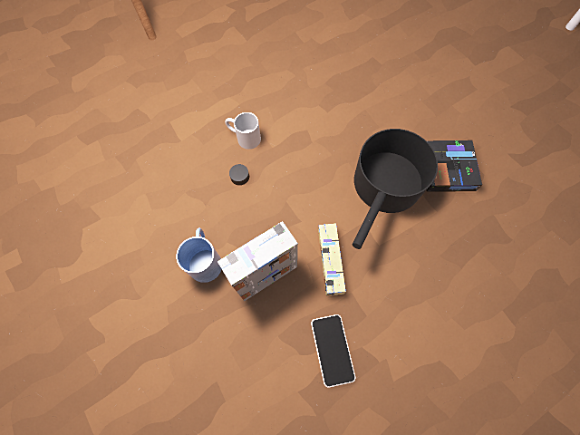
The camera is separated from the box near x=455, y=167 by 1.022 meters.
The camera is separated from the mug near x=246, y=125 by 1.097 meters.
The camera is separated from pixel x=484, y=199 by 1.029 meters.
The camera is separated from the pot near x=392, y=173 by 1.058 meters.
